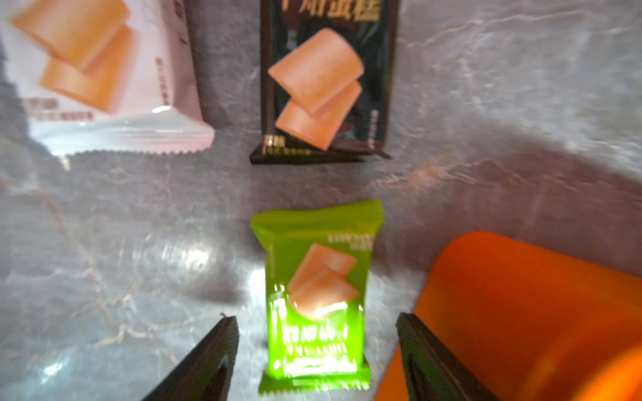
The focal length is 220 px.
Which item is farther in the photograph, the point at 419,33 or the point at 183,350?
the point at 183,350

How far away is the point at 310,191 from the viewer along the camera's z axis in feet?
0.320

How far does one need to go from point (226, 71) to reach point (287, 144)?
36mm

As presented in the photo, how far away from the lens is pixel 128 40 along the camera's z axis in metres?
0.064

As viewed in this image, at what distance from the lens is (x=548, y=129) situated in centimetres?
10.2

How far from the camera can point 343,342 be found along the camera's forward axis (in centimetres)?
10.3

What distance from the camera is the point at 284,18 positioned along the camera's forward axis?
0.065 m

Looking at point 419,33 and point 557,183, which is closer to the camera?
point 419,33

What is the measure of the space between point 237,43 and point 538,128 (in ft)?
0.430

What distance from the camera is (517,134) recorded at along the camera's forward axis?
0.329 feet

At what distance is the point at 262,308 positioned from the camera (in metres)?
0.110

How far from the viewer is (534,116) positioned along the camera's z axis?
0.099 metres

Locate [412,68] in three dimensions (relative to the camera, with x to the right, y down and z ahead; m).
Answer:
(0.037, -0.048, 0.088)

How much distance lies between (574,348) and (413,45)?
10.2 cm

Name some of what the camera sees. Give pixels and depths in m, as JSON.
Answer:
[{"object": "green packet", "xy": [316, 278], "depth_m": 0.094}, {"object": "white packet", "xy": [104, 76], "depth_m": 0.066}]

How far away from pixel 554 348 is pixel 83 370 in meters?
0.186

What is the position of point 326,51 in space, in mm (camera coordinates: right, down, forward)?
(2, -42, 69)
